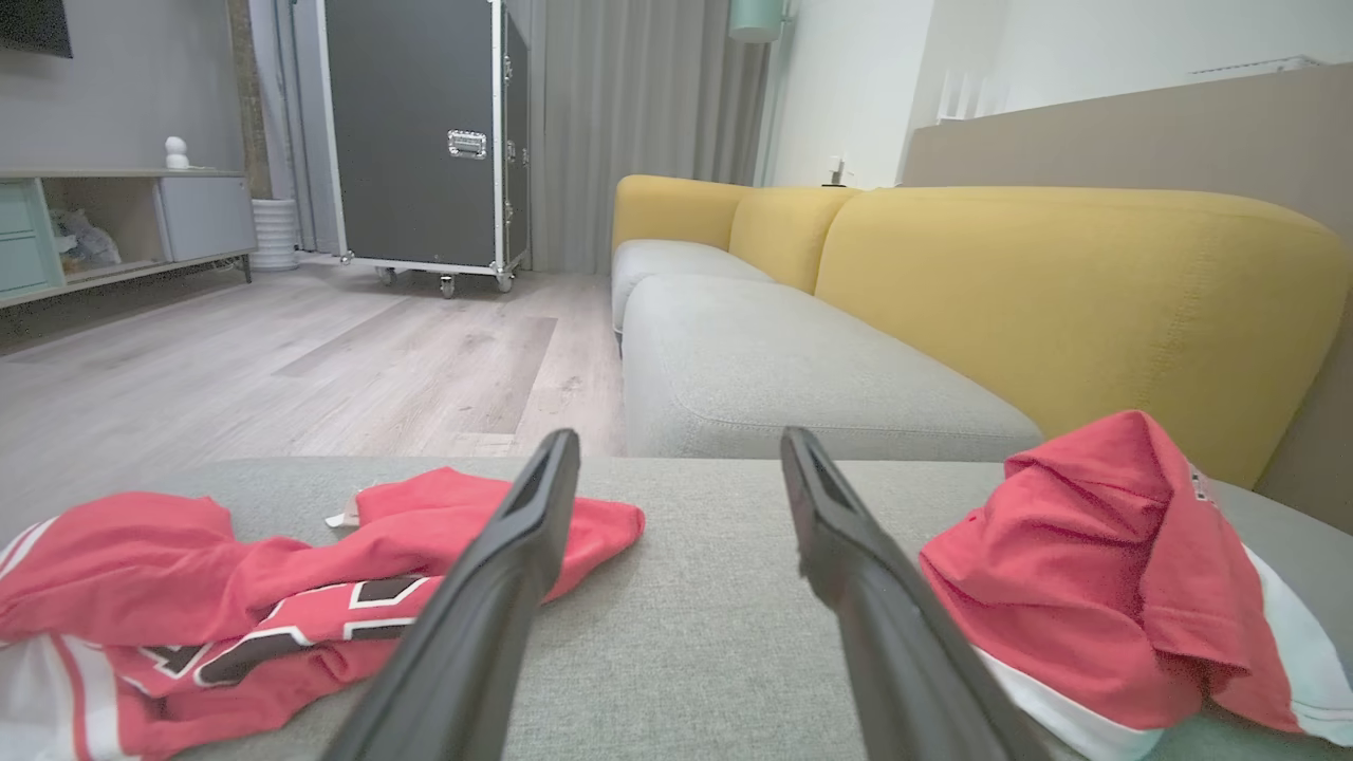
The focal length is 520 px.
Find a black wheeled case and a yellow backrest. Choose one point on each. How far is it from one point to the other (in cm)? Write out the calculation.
Black wheeled case: at (422, 126), depth: about 215.3 cm
Yellow backrest: at (1058, 285), depth: about 78.0 cm
Difference across the image: about 194.4 cm
Depth difference = 215.3 - 78.0 = 137.3 cm
Straight-line distance = sqrt(difference across the image^2 + depth difference^2) = sqrt(194.4^2 + 137.3^2) = 238.0 cm
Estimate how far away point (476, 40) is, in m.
2.067
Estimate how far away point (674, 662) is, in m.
0.237
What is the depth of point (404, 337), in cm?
183.7
